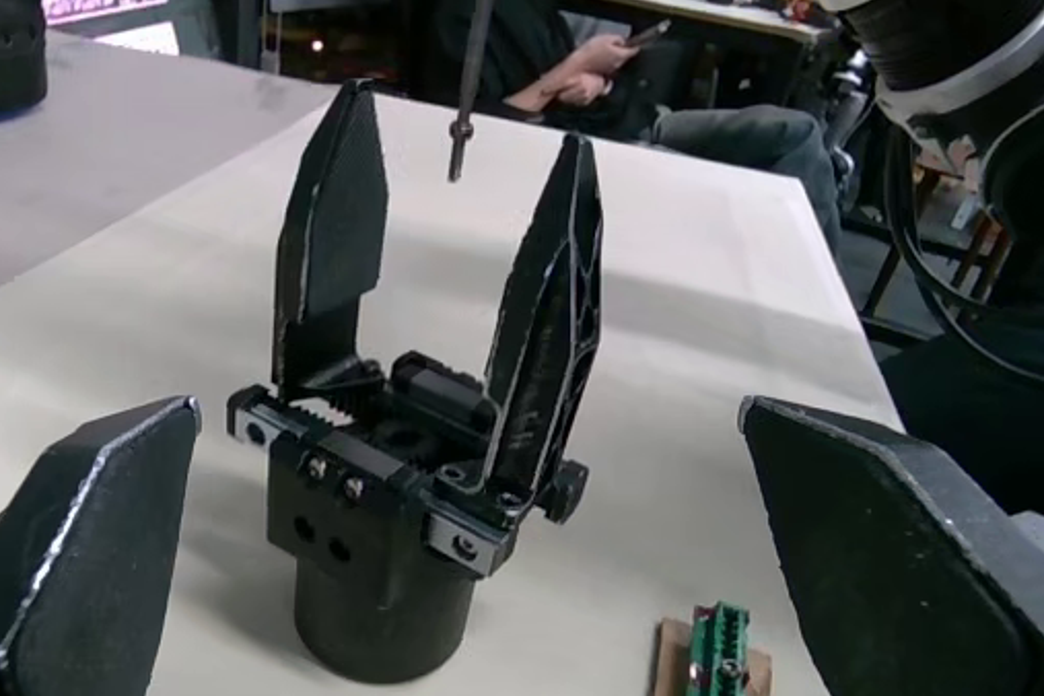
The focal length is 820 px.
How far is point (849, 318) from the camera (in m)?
0.427
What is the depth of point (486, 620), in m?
0.231
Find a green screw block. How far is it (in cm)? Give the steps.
Position in the image: (719, 647)
Endpoints: (687, 691), (744, 693)
Size in the image = √((744 − 687)² + (693 − 691)²) = 57 px
True size ≈ 1.3 cm
Depth = focal length × true size / size in the image = 820 × 1.3 / 57 = 18.7 cm
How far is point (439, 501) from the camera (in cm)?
17.2
